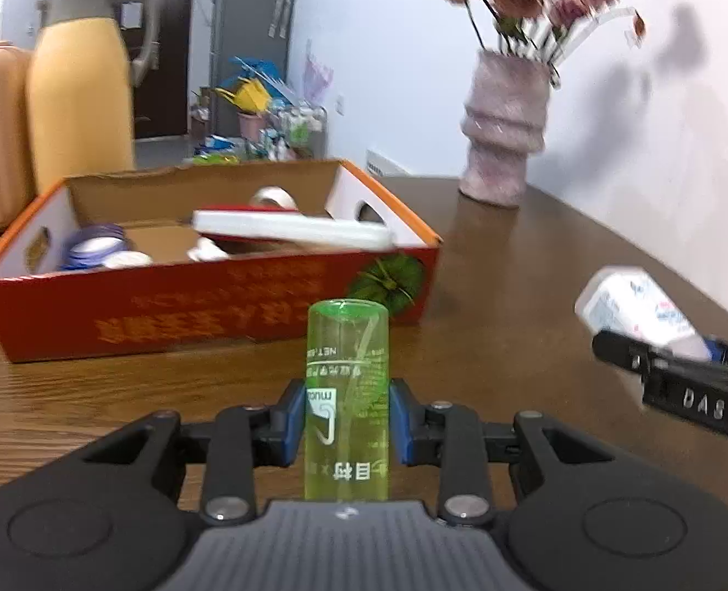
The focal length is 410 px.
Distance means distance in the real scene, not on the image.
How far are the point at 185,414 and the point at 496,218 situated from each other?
49.7 centimetres

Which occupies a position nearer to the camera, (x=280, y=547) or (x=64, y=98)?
(x=280, y=547)

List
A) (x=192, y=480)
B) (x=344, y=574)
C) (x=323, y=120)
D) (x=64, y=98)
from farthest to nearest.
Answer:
(x=323, y=120) > (x=64, y=98) > (x=192, y=480) > (x=344, y=574)

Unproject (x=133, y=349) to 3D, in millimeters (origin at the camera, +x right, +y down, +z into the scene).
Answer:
(-156, 38, 246)

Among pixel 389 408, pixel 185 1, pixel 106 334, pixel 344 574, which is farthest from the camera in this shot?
pixel 185 1

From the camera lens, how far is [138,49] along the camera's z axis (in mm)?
3345

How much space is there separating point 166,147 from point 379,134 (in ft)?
10.59

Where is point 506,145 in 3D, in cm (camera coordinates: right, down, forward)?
(21.5, -22.3, 56.1)

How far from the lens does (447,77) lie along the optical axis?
41.38 inches

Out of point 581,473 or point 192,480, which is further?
point 192,480

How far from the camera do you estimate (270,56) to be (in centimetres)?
256.5

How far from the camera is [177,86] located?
375.5cm

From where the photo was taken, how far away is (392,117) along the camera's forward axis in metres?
1.38

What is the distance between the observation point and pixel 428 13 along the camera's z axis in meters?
1.06

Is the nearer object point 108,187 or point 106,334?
point 106,334

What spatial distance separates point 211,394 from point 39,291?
0.13 m

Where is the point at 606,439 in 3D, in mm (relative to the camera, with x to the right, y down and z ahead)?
(166, 98, 233)

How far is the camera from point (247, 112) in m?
2.46

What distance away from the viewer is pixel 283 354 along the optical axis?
27.6cm

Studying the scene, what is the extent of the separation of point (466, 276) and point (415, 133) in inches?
39.06

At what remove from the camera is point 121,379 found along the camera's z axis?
23.1cm

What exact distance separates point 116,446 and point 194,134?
421.1cm

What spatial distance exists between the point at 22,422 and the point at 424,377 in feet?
0.89
